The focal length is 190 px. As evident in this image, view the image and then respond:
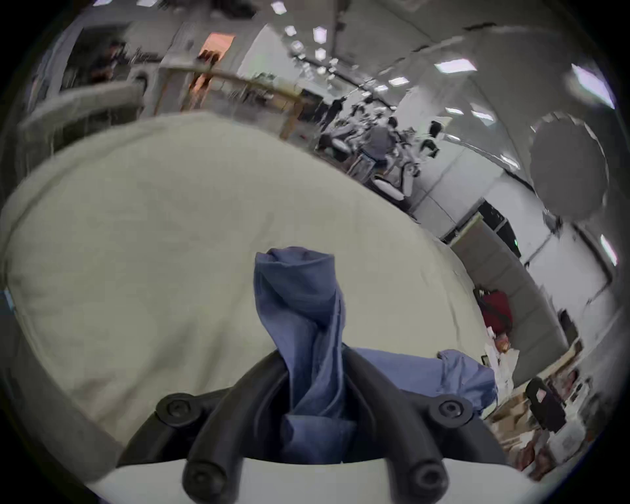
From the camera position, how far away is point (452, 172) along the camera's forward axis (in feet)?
8.322

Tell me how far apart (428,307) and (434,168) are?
12.273 feet

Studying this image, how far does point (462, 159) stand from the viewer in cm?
234.1

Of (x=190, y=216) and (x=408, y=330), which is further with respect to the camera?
(x=408, y=330)

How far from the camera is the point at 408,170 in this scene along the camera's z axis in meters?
2.244

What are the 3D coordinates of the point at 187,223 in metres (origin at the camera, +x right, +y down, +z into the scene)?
(-0.207, -0.048, 0.253)

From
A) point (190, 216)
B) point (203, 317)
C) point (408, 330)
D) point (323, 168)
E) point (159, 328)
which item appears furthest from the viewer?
point (323, 168)

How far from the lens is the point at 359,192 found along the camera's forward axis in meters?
0.874

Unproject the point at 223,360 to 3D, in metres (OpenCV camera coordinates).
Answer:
(-0.098, 0.115, 0.162)

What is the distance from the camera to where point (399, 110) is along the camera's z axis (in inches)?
162.26

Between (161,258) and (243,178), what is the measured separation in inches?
12.30

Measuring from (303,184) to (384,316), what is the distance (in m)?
0.460

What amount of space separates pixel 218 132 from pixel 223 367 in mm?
814

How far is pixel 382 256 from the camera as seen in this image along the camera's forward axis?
507mm

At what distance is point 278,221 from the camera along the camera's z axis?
375mm

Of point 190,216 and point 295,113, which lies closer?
point 190,216

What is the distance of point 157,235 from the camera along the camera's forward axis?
0.208 m
